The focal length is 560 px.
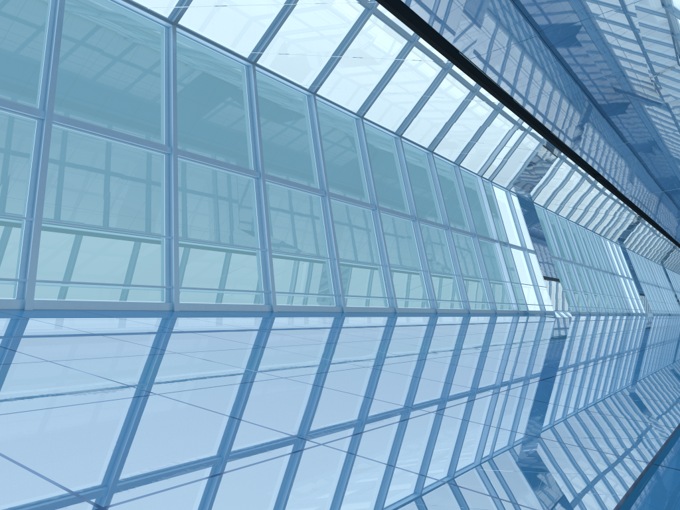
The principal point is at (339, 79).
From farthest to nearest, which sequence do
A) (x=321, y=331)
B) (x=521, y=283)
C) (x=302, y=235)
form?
(x=302, y=235) → (x=521, y=283) → (x=321, y=331)

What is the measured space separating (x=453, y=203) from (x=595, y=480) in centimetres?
3742

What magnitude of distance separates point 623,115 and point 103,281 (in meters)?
52.4

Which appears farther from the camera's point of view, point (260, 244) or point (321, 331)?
point (260, 244)

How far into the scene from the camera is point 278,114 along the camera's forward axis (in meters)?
50.3

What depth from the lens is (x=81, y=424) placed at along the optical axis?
2162 mm

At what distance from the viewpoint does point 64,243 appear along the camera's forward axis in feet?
176

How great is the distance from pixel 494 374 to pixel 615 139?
8328 millimetres

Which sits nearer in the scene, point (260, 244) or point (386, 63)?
point (386, 63)

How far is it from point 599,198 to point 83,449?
61.2ft

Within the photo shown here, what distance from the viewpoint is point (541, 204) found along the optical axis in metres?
25.1

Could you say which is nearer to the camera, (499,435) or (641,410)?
(499,435)

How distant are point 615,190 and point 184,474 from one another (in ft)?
56.1

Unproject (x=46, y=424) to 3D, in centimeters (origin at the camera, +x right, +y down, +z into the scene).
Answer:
(-111, 130, 213)

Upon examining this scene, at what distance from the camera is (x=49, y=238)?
53987 mm

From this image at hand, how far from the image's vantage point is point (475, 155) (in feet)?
51.6

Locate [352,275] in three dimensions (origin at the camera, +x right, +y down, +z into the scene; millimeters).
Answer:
(885, 13398, 38409)

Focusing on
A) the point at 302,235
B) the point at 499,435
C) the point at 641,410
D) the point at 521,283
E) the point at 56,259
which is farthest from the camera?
the point at 56,259

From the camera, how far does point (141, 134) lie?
5562 centimetres

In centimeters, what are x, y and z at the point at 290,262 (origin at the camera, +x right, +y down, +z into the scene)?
(-378, 1395, 4291)

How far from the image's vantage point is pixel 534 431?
2.71 metres

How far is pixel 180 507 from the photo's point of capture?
152cm

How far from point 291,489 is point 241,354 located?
9.00 ft
